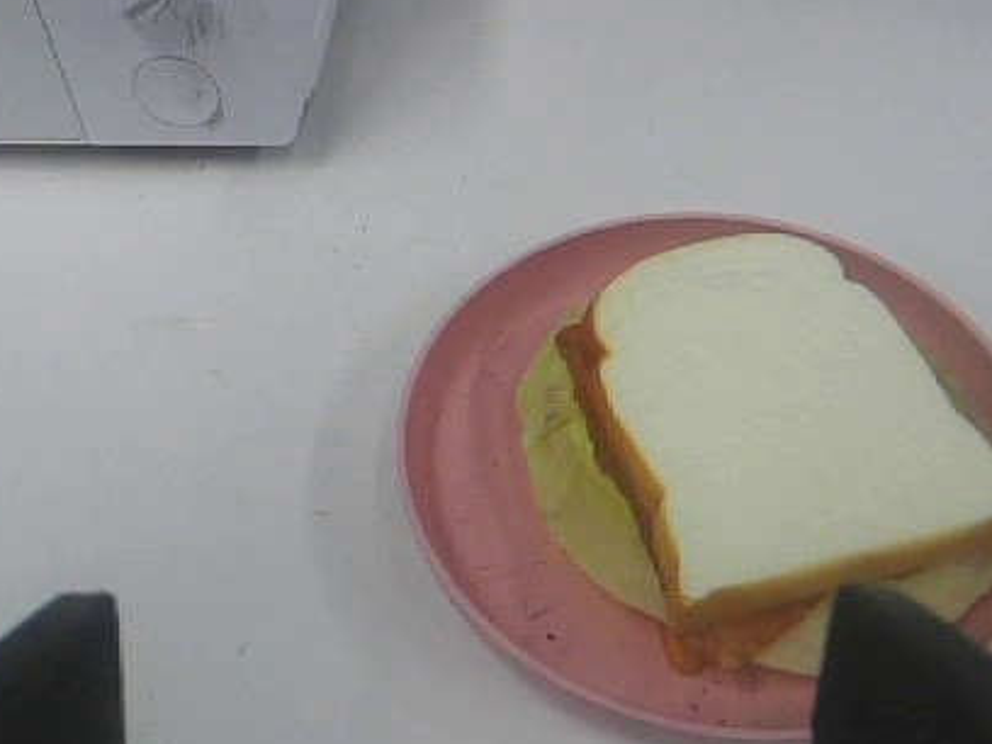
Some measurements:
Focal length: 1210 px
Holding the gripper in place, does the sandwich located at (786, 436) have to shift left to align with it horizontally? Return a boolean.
true
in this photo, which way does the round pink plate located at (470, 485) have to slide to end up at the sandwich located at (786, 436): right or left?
right
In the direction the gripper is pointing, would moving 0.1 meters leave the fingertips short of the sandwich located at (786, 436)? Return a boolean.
true
